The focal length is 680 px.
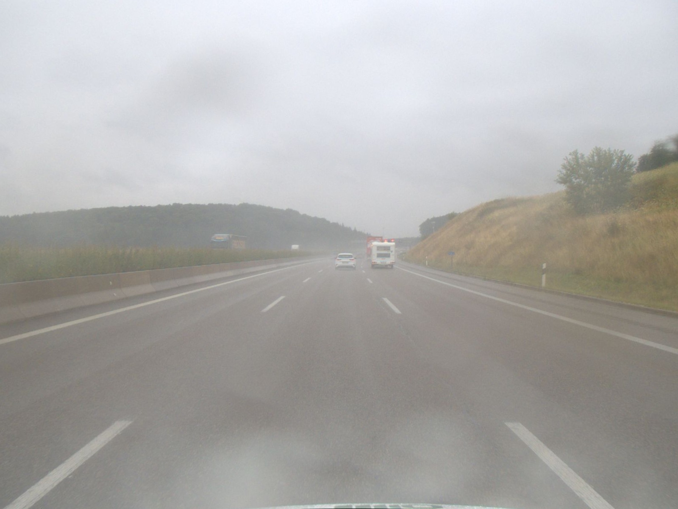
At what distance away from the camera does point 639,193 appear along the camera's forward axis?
2122 inches

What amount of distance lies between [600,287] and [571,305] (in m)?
10.5

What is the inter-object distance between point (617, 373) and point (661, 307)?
1165cm

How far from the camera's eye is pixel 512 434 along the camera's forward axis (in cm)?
579

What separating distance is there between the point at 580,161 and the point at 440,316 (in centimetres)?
4289

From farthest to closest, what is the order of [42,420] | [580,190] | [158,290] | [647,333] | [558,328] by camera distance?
[580,190] → [158,290] → [558,328] → [647,333] → [42,420]

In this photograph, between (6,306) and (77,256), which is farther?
(77,256)

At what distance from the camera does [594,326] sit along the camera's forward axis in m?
14.3

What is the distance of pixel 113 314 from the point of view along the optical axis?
16724 mm

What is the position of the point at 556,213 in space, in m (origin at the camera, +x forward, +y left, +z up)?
(56.12, -17.93, 3.17)

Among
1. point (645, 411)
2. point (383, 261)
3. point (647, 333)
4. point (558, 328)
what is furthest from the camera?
point (383, 261)

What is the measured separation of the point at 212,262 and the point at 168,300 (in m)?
18.1

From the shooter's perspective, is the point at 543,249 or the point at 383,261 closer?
the point at 543,249

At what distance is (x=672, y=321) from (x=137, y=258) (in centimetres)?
1833

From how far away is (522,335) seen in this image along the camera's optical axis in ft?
43.0

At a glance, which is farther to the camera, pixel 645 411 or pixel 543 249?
pixel 543 249

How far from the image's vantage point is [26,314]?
15.0m

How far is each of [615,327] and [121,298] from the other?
1415cm

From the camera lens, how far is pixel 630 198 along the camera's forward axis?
52.9 m

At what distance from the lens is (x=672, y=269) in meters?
25.5

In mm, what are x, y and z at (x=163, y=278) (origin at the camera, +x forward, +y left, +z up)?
(26823, 6830, -872)

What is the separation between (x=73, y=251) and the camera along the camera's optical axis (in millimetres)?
20286

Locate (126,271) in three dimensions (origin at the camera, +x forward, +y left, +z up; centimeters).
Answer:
(2494, 769, -58)
